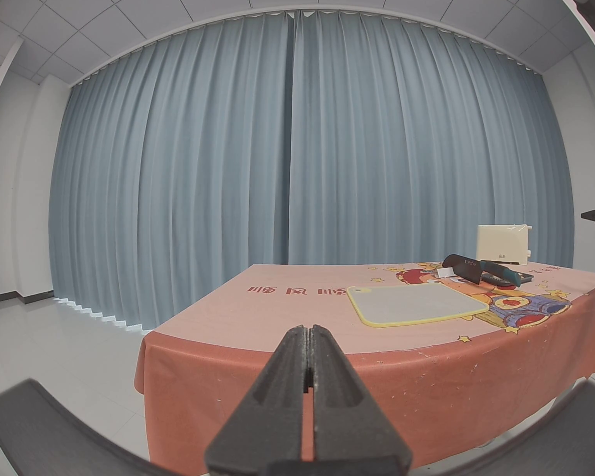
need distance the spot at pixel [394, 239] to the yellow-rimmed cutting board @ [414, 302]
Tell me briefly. Best guess: 98 centimeters.
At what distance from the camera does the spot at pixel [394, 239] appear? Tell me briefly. Roughly 124 centimeters.
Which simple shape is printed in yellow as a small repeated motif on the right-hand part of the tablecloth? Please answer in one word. Stars
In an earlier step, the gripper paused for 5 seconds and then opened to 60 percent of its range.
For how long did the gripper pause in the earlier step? 5 seconds
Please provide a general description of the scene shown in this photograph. A table covered with a reddish-pink cloth stands in a room in front of tall, closed blue-grey curtains. On the table are a flat pale board with a yellow rim, a cream-coloured appliance resembling a toaster, and some dark objects. Dark gripper fingers are visible at the bottom of the view.
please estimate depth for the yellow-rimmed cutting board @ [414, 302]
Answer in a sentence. It's 36 centimeters away.
